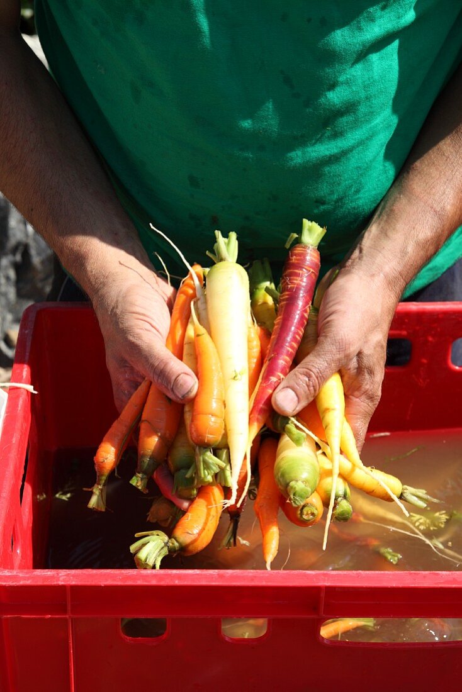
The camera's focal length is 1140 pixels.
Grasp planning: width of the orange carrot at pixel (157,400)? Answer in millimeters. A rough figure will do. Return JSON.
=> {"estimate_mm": 28}
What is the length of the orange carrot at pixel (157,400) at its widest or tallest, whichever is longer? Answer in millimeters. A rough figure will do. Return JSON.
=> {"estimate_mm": 197}
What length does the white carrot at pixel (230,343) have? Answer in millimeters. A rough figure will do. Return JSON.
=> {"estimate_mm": 234}
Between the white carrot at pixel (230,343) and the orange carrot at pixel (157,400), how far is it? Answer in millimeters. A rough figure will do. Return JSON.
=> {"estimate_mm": 79}
